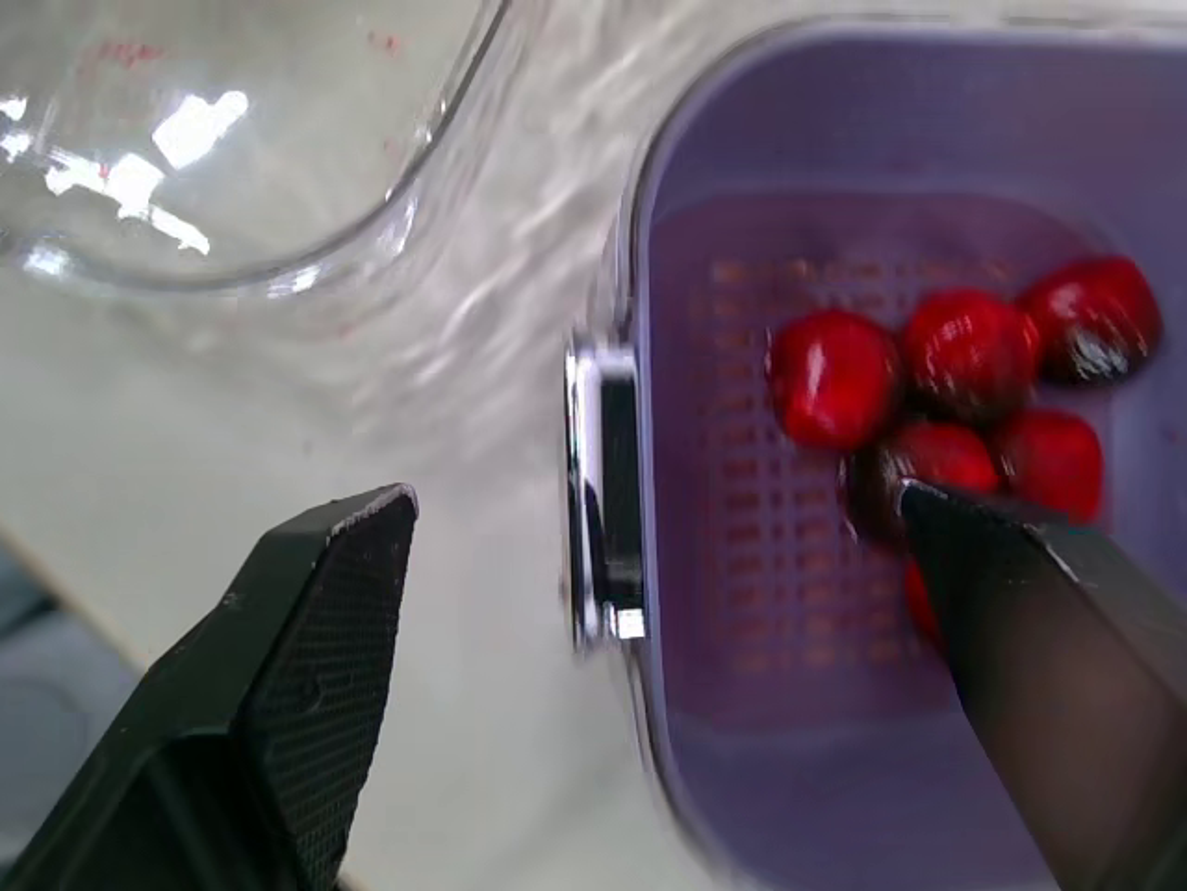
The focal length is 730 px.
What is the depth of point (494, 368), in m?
0.18
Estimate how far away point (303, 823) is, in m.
0.06
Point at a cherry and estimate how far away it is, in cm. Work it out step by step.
Pixel: (835, 370)
Endpoints: (834, 310), (834, 448)
Size in the image = 448 - 310 = 138 px
Physical size ~ 3.2 cm
Depth = focal length * physical size / size in the image = 730 * 3.2 / 138 = 16.9 cm
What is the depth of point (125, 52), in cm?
17.0
